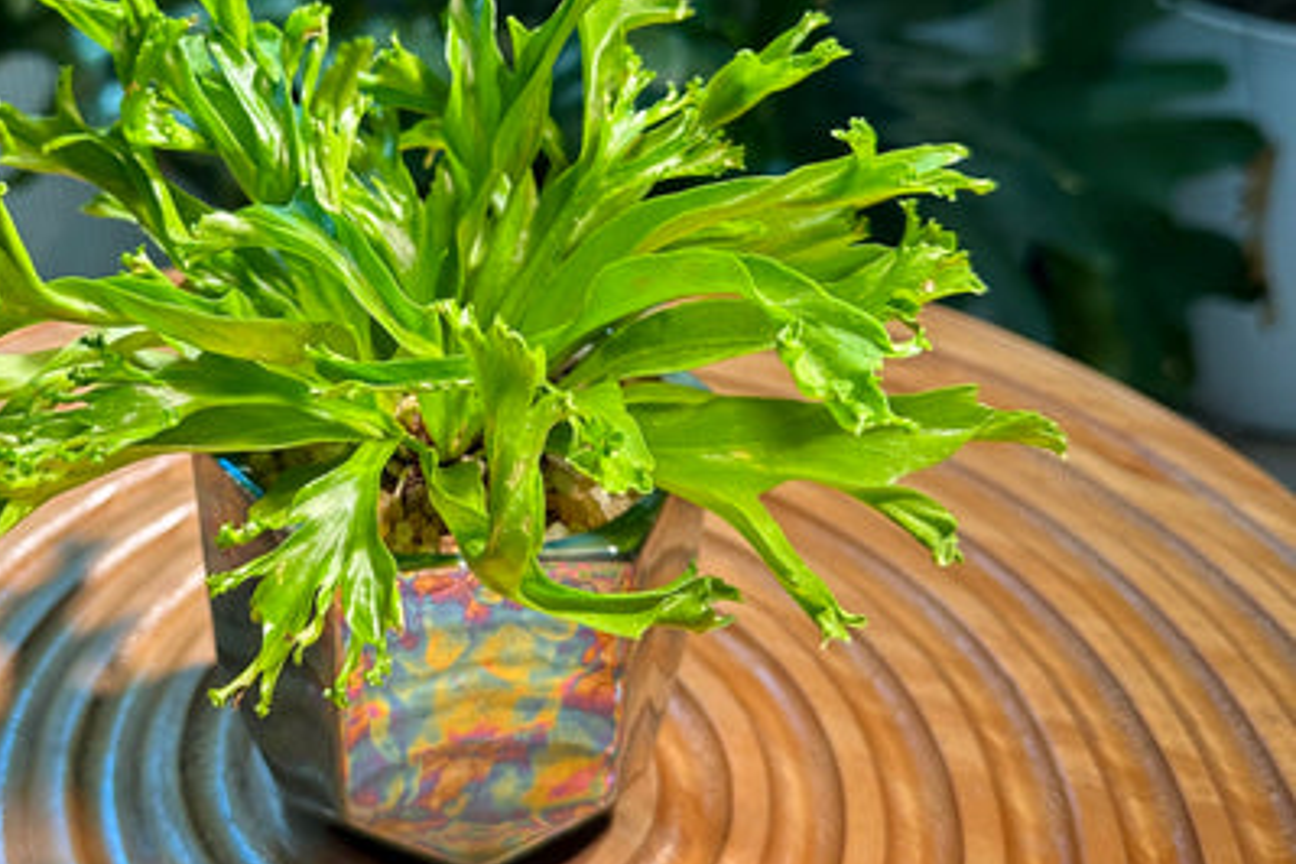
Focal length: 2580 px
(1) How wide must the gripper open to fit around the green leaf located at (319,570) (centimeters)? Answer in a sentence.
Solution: It's about 3.6 cm across.
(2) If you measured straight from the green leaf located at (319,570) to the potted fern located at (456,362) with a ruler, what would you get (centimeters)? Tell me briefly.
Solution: Looks like 5.6 cm.
